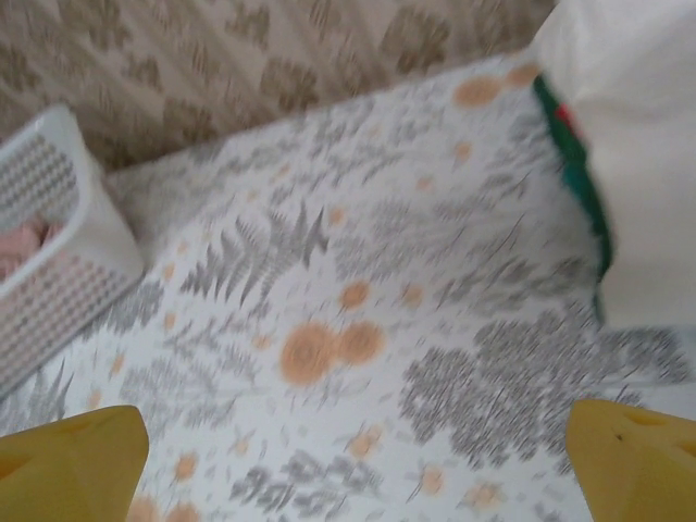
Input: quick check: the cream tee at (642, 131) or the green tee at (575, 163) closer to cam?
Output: the cream tee
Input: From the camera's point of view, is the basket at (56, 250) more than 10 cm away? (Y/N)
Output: Y
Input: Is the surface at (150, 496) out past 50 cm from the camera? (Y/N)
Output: N
